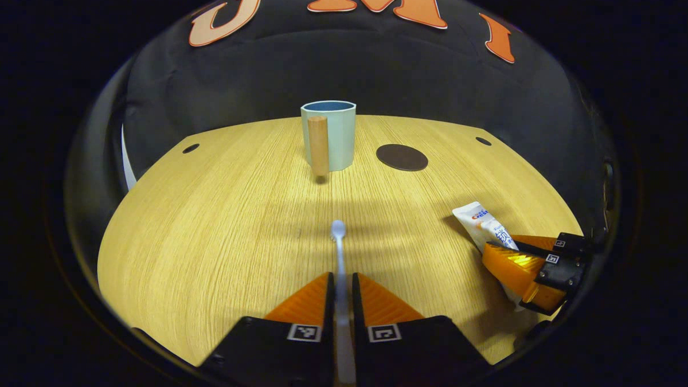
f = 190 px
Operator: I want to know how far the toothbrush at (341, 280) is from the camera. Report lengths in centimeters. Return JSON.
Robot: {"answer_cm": 14.3}
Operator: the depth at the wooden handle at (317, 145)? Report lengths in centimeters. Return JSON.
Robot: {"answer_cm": 19.4}
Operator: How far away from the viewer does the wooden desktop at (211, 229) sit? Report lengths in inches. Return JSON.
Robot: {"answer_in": 7.3}
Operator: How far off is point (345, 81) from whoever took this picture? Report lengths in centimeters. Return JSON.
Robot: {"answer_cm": 38.2}
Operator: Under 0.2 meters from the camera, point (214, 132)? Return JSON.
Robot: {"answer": false}
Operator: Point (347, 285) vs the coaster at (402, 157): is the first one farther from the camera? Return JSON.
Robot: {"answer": false}
